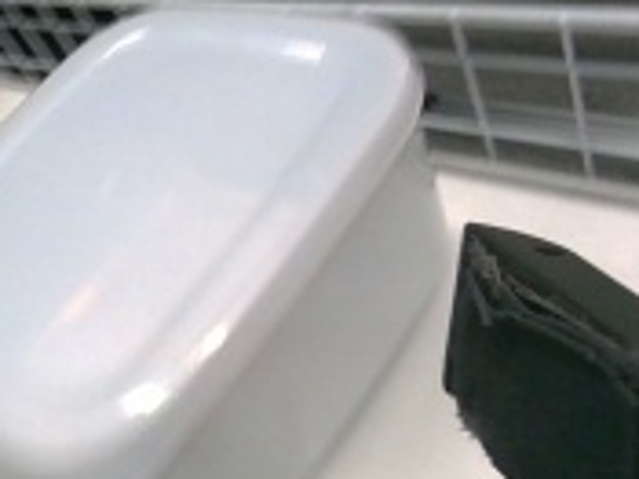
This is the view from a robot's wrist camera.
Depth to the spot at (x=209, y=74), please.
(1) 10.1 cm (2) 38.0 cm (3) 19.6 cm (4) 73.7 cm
(2)
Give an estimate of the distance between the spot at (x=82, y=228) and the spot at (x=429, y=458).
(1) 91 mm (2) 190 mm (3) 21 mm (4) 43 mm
(2)
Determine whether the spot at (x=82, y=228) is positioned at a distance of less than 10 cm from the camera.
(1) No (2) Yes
(1)
